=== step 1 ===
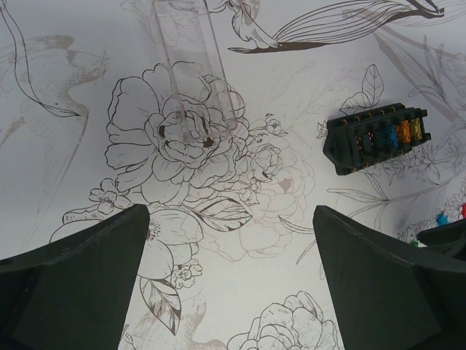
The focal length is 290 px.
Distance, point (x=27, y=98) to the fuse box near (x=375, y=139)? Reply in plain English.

Point (x=27, y=98) and the fuse box near (x=375, y=139) sit about 10.4 inches from each other.

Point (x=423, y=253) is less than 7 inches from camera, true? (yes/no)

Yes.

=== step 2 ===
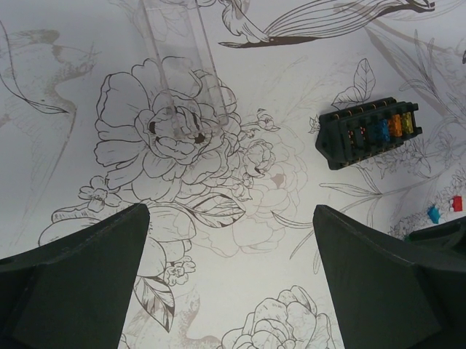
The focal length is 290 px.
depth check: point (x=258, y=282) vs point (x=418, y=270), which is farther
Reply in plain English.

Comparing how far point (x=258, y=282) and point (x=418, y=270) are from the camera, the farther is point (x=258, y=282).

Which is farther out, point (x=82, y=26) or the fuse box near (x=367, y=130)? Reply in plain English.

Given point (x=82, y=26) and the fuse box near (x=367, y=130), the farther one from the lens is the fuse box near (x=367, y=130).

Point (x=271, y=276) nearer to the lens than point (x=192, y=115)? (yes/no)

No.

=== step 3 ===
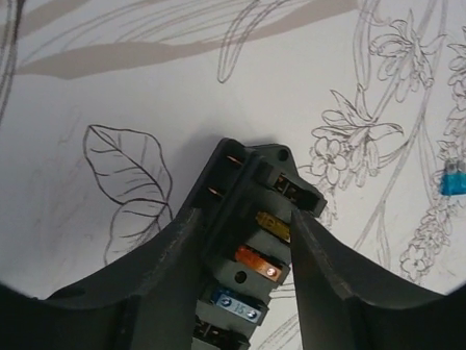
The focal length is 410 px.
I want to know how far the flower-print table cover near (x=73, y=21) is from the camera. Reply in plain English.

From the viewpoint of this photo, the flower-print table cover near (x=73, y=21) is 5.9 inches away.

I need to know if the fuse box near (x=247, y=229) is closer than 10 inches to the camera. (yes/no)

Yes.

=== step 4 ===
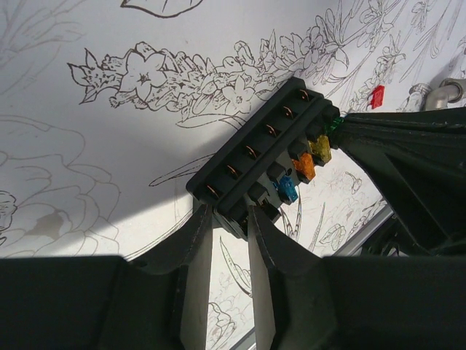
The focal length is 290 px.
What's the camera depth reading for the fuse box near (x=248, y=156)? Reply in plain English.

From the lens, the fuse box near (x=248, y=156) is about 6.2 inches away.

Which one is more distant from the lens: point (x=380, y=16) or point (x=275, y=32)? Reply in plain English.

Measured from the camera, the farther of point (x=380, y=16) and point (x=275, y=32) is point (x=380, y=16).

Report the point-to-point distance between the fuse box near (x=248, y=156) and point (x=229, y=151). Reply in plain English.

The fuse box near (x=248, y=156) and point (x=229, y=151) sit about 0.4 inches from each other.

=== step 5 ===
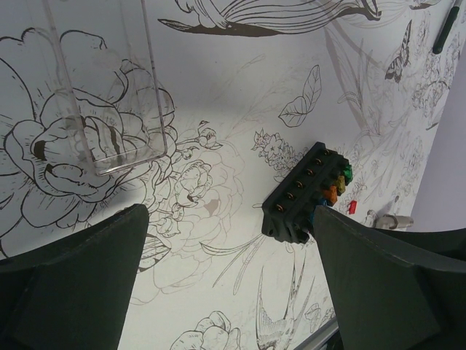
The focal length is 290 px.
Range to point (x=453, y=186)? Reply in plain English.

Seen from the camera, point (x=453, y=186) lies at a depth of 26.0 inches.

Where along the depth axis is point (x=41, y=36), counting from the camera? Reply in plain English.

Point (x=41, y=36) appears at a camera distance of 4.4 inches.

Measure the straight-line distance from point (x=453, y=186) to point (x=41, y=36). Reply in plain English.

The direct distance between point (x=453, y=186) and point (x=41, y=36) works out to 31.9 inches.

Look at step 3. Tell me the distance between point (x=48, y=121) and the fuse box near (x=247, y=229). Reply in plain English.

As the crow flies, point (x=48, y=121) to the fuse box near (x=247, y=229) is 3.3 inches.

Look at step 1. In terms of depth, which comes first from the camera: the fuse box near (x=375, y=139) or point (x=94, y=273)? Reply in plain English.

In the depth comparison of the fuse box near (x=375, y=139) and point (x=94, y=273), the closer one is point (x=94, y=273).

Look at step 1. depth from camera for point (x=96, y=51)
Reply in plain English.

From where the picture was taken, point (x=96, y=51) is about 7.4 inches away.

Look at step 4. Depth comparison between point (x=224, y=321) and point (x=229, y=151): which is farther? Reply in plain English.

Of point (x=224, y=321) and point (x=229, y=151), the one farther from the camera is point (x=224, y=321).

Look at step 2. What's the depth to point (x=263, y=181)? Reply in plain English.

Measured from the camera, point (x=263, y=181) is 9.5 inches away.

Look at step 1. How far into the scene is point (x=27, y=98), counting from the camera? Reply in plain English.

Seen from the camera, point (x=27, y=98) lies at a depth of 6.8 inches.

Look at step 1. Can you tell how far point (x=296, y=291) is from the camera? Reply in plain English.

Measured from the camera, point (x=296, y=291) is 10.0 inches away.

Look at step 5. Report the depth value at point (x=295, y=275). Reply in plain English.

Point (x=295, y=275) sits 13.0 inches from the camera.

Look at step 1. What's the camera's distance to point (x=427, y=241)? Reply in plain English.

Point (x=427, y=241) is at a depth of 11.7 inches.

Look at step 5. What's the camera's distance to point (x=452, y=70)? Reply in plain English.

The depth at point (x=452, y=70) is 23.9 inches.

